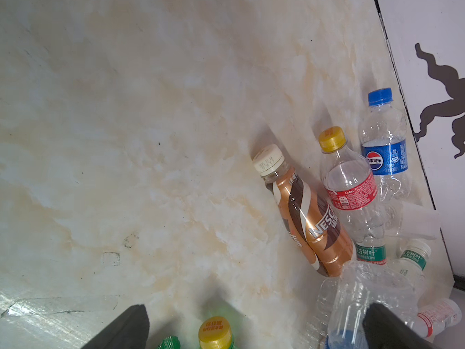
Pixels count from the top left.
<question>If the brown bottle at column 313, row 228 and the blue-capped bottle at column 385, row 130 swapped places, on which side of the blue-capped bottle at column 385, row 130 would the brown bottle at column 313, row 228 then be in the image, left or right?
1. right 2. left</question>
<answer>1. right</answer>
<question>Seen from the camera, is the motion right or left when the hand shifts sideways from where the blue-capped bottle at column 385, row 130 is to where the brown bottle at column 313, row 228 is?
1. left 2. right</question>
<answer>1. left</answer>
